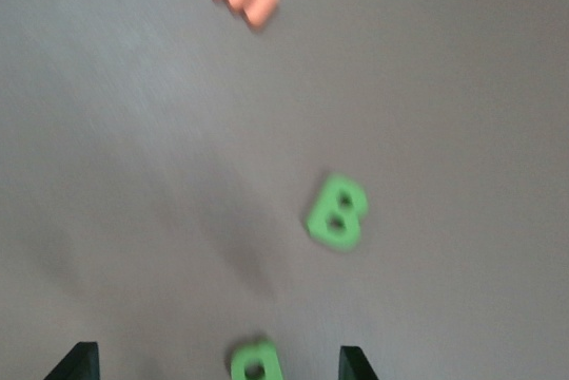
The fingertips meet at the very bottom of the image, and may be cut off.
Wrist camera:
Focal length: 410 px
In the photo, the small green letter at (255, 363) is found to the right of the gripper.
